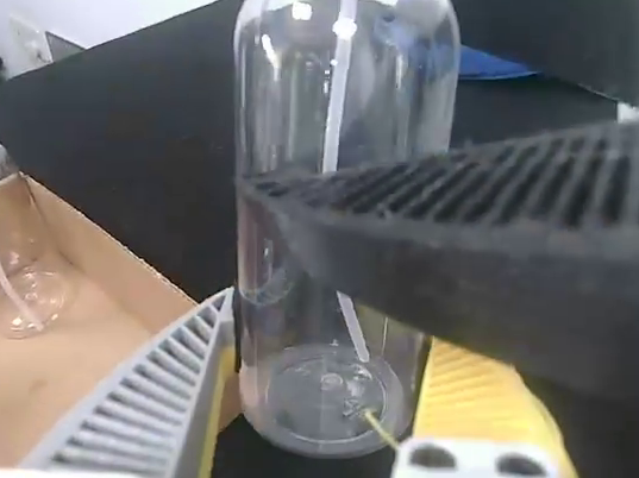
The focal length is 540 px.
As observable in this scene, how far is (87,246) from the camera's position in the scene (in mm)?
249

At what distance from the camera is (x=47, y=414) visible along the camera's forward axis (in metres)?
0.24

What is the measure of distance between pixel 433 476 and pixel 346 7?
7.4 cm

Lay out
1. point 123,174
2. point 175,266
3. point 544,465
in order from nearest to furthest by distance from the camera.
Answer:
1. point 544,465
2. point 175,266
3. point 123,174

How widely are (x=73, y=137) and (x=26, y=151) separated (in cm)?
3.3

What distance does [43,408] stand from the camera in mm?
242

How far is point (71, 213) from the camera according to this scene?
9.31 inches

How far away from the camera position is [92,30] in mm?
1015

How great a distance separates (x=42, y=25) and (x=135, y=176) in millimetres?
975

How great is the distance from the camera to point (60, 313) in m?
0.27

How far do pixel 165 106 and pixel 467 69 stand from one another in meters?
0.23

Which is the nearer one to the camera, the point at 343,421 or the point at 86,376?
the point at 343,421

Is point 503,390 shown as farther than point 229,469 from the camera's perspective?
No

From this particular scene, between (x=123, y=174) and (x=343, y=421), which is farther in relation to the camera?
(x=123, y=174)

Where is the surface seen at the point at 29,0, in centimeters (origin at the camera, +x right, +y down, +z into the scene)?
(-60.2, -49.4, 108.8)

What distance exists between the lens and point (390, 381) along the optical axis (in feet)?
0.38

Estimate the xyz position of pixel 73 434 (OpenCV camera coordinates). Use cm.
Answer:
(-3.9, 3.1, 8.6)

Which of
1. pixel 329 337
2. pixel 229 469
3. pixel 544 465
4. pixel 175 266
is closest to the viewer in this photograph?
pixel 544 465

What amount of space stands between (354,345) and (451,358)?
19 millimetres

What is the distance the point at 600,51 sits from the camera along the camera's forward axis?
119mm

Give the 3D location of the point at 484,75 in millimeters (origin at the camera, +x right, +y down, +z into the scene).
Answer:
(119, -118, 390)

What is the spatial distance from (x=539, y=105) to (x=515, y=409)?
34.4cm

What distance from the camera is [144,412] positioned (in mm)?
92
